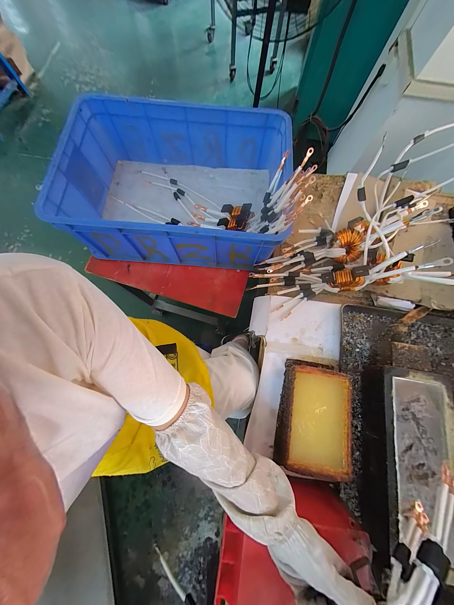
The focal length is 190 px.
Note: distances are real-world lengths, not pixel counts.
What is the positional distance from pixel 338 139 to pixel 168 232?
158.6 cm

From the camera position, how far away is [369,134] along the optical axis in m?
1.15

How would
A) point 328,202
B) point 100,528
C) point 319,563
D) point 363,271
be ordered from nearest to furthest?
1. point 319,563
2. point 363,271
3. point 328,202
4. point 100,528

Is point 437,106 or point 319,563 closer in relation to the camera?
point 319,563

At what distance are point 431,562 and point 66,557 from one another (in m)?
1.41

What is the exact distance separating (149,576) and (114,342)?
158.3 cm

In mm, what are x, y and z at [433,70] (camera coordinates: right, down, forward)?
(795, -894, 740)

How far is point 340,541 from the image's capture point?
30.5 cm

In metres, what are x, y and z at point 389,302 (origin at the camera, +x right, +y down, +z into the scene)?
(0.445, 0.001, 0.528)

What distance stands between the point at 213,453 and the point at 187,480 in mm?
1164

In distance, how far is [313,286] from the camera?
52.8 cm

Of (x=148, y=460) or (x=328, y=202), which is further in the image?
(x=328, y=202)

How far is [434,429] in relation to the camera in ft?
1.25

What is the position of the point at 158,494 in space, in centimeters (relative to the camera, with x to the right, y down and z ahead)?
(-37.7, 106.1, 106.3)

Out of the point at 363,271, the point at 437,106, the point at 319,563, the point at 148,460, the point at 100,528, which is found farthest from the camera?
the point at 100,528

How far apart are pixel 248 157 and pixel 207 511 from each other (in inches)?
66.85

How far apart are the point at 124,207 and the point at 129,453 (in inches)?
27.17

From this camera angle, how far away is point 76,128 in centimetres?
54.9

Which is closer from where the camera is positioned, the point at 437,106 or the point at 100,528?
the point at 437,106

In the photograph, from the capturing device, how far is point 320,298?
558mm

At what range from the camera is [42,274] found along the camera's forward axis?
15.5cm

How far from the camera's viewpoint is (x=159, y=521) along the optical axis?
1030 mm

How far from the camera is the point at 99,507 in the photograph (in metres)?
1.02
